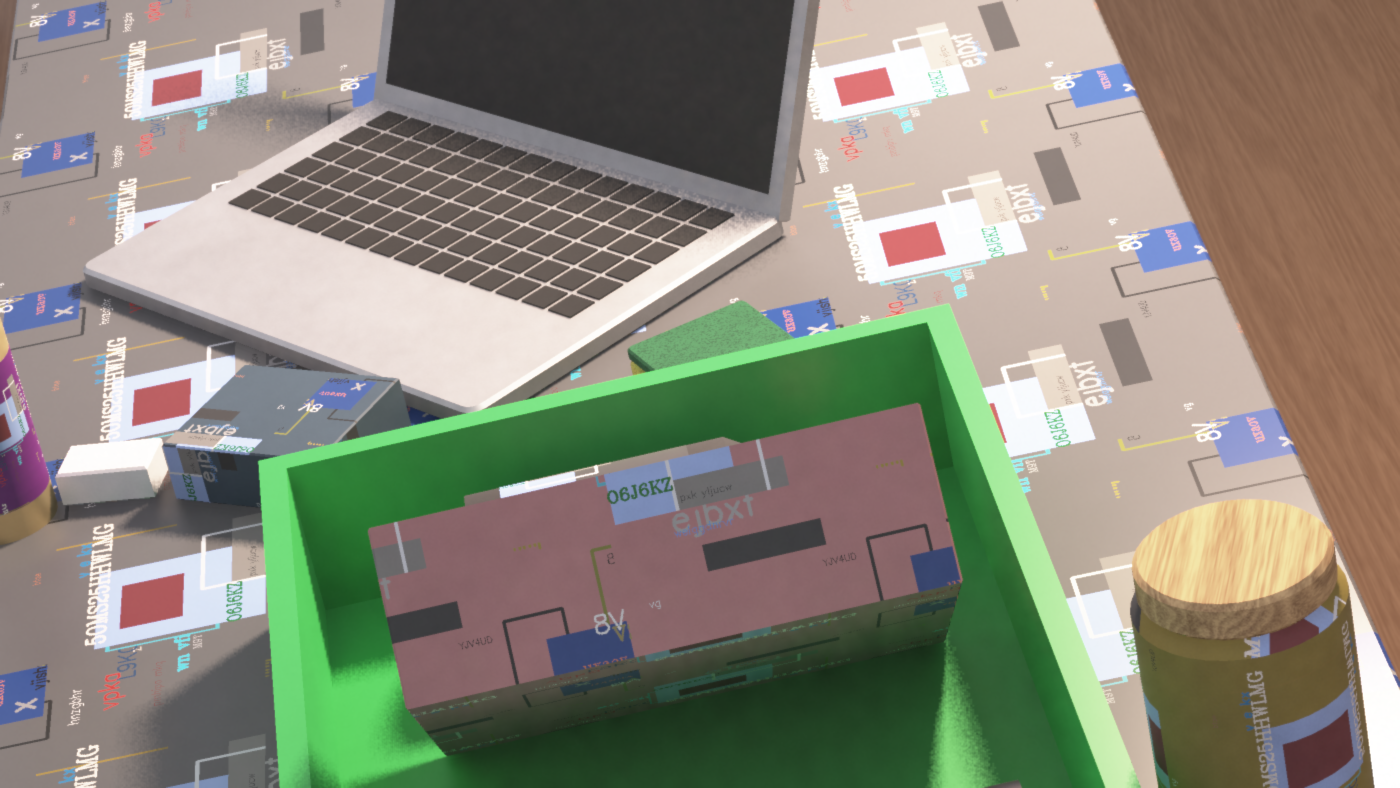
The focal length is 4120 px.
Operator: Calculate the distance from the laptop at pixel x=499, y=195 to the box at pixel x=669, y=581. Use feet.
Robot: 2.0 ft
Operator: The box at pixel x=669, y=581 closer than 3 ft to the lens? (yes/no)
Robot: no
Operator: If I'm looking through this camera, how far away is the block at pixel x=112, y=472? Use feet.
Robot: 6.2 ft
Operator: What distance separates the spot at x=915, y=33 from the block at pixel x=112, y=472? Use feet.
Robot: 1.7 ft
